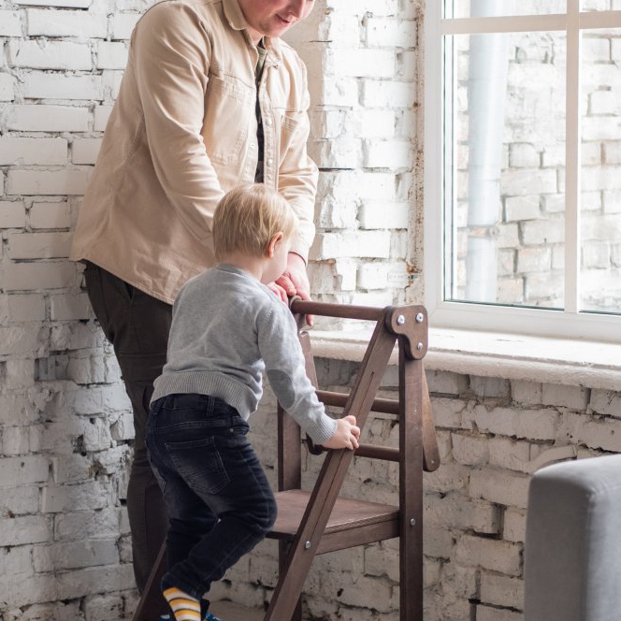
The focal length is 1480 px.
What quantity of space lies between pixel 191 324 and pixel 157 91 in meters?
0.61

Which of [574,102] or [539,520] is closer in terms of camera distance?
[539,520]

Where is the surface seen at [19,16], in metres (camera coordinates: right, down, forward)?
(-0.71, -0.72, 3.62)

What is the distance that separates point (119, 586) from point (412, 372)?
118 centimetres

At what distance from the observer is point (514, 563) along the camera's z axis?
11.1ft

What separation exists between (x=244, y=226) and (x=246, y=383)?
1.03 feet

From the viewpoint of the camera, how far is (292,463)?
3.46 metres

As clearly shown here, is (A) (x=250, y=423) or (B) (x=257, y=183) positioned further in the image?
(A) (x=250, y=423)

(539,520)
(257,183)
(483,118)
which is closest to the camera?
(539,520)

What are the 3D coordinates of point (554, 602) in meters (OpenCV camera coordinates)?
(0.37, 0.45, 2.27)

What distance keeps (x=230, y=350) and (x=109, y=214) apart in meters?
0.68

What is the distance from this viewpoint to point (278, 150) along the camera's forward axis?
11.6 ft

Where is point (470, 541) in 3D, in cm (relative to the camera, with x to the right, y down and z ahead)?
(38, 54, 348)

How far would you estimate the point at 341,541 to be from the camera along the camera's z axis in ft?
10.3

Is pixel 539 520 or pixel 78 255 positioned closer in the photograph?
pixel 539 520

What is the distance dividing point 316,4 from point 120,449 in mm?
1253

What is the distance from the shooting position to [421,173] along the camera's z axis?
3.93 metres

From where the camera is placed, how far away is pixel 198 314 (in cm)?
296

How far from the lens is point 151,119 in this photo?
10.8 feet

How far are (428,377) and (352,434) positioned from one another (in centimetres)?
56

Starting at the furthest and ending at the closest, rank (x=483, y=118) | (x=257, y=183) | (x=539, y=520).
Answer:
(x=483, y=118)
(x=257, y=183)
(x=539, y=520)

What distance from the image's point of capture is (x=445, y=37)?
3.86 m

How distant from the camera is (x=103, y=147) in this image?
3519 millimetres
